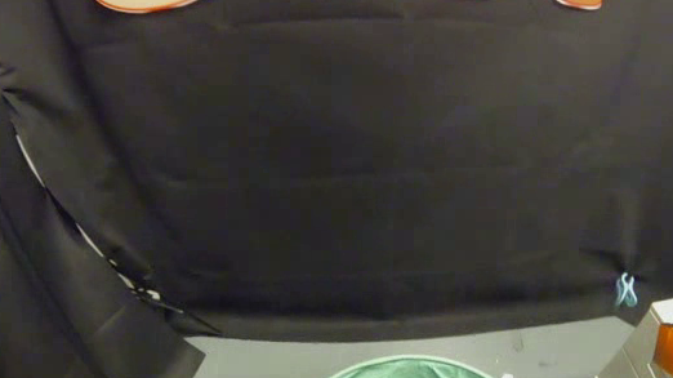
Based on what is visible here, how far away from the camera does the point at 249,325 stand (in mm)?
1076

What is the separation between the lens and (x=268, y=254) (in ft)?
3.24

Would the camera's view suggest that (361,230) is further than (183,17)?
Yes

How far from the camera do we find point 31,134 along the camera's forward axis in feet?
2.18

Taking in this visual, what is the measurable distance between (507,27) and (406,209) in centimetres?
48.0

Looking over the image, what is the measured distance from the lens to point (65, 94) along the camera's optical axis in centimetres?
67.6

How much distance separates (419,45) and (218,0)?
0.36m

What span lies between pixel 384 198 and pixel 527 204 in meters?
0.33

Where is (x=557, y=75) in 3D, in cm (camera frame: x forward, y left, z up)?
(69.2, -42.9, 25.8)

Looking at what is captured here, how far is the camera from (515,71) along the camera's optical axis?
0.70m

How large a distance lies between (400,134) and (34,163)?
0.75 metres

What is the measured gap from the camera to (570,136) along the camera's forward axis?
0.76 meters

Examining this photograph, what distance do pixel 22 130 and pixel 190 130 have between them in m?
0.36

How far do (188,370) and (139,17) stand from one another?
0.98 meters

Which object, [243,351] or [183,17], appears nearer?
[183,17]

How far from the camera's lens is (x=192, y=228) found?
95.4cm

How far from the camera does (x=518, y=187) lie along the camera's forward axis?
842 mm

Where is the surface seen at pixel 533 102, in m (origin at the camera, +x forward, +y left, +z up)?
(0.730, -0.385, 0.198)

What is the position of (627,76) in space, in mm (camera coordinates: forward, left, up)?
(665, -599, 277)

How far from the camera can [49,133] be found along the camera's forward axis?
69.5cm
